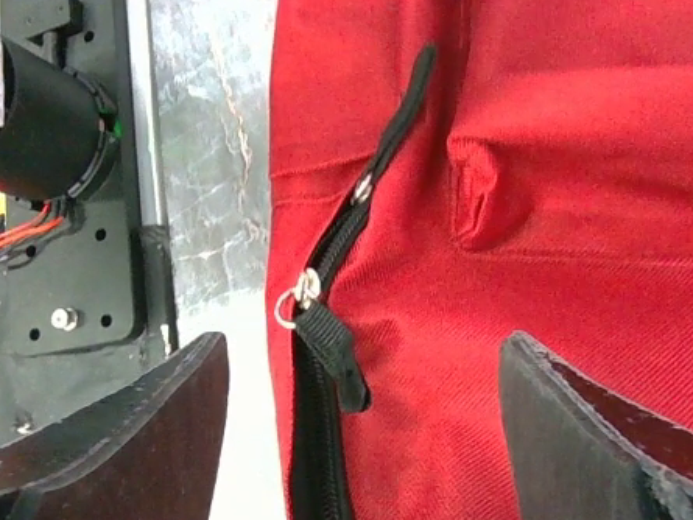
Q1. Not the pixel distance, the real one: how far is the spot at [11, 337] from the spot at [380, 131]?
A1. 20.9 cm

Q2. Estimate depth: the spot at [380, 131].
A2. 23.4 cm

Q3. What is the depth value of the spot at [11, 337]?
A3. 32.4 cm

